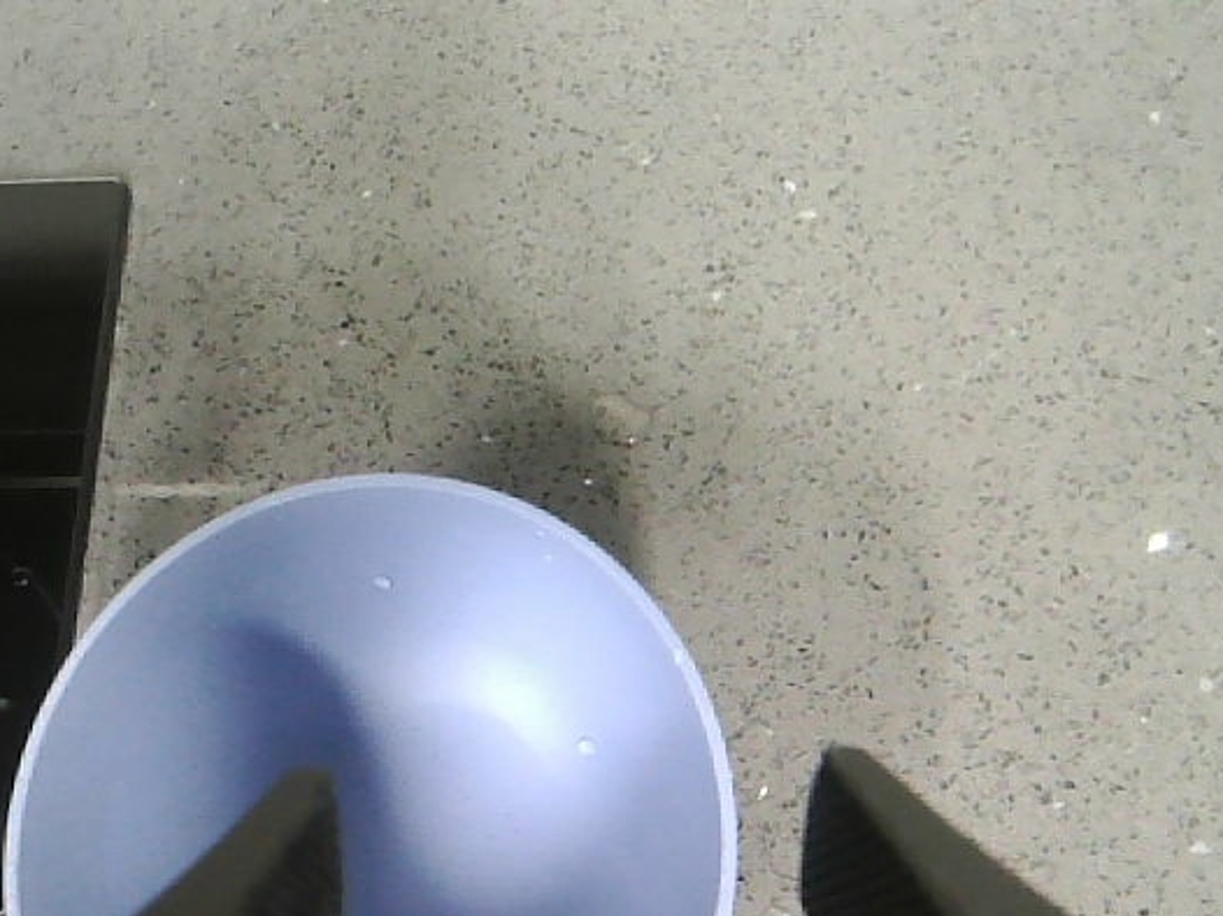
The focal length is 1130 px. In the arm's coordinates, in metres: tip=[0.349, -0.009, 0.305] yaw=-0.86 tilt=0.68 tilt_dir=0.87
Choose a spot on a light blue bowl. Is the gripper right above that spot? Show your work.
Light blue bowl: at (370, 793)
Where the gripper would land: (660, 871)
Gap right in the image ≈ -0.076 m
Gap up in the image ≈ 0.022 m
Image right, in the arm's axes = (cos(yaw), sin(yaw)) = (cos(-0.86), sin(-0.86)) = (0.652, -0.758)
Image up, in the arm's axes = (-sin(yaw), cos(yaw)) = (0.758, 0.652)
Move = gap right × image right + gap up × image up = -0.076 × (0.652, -0.758) + 0.022 × (0.758, 0.652) = (-0.033, 0.072) m
Target = tip + move = (0.349, -0.009) + (-0.033, 0.072) = (0.316, 0.063) m
Distance to move = √((-0.033)² + 0.072²) = 0.079 m
Lined up (within 0.02 m)? 0.079 ≥ 0.02, so no
